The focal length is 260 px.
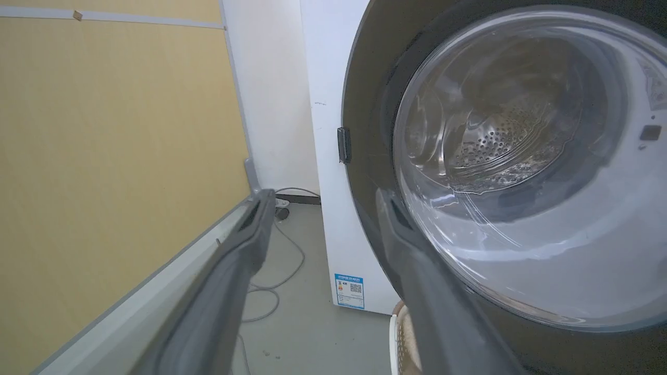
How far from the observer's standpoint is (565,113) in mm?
379

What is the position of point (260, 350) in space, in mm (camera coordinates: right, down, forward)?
(-171, 414, 612)

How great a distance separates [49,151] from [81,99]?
13.7 centimetres

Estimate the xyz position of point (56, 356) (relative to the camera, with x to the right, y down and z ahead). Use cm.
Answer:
(-64.7, 41.4, 55.0)

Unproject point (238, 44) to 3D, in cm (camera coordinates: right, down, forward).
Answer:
(-36.3, -53.8, 98.8)

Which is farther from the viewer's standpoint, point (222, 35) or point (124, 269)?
point (222, 35)

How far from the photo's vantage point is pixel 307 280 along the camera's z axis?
0.80m

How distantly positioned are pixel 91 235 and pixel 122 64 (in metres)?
0.44

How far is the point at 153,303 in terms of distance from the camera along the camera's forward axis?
77.1cm

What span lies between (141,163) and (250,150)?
491 millimetres

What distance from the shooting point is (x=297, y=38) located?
910mm

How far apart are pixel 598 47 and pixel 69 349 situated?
1.17 meters

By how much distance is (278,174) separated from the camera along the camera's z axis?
121.2cm

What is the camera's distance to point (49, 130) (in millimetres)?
516

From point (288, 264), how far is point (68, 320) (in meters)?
0.57

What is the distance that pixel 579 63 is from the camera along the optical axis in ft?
1.08

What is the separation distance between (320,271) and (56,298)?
2.168ft

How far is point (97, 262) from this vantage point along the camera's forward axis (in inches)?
24.80

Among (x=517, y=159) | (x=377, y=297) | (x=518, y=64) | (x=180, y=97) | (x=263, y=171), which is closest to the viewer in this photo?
(x=518, y=64)

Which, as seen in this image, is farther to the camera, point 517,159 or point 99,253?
point 99,253

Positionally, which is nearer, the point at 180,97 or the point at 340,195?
the point at 340,195

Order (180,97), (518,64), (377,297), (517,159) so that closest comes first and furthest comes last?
(518,64)
(517,159)
(377,297)
(180,97)

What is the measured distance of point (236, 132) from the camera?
3.517 ft
